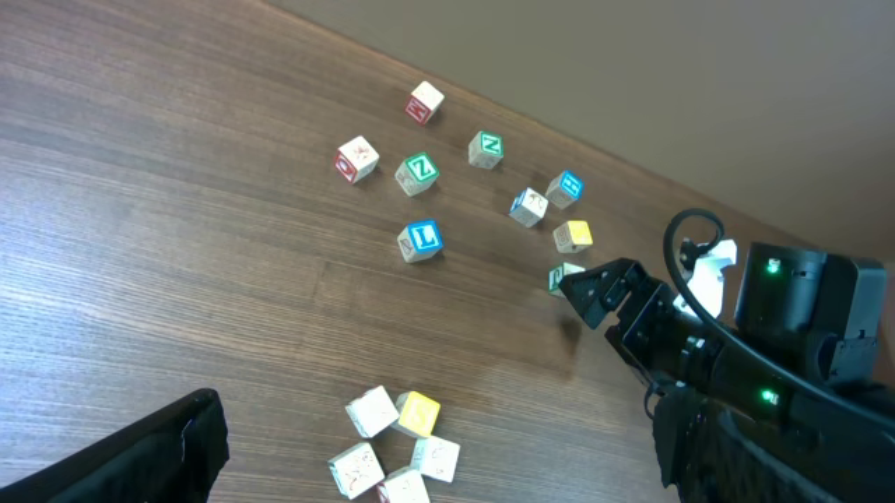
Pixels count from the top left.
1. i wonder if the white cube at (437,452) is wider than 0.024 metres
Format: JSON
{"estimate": true}
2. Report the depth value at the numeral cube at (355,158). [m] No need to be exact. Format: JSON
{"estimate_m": 0.45}
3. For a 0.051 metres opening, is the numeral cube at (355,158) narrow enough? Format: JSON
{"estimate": true}
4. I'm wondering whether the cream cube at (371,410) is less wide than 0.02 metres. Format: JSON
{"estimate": false}
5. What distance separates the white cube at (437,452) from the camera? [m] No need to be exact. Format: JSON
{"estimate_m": 0.37}
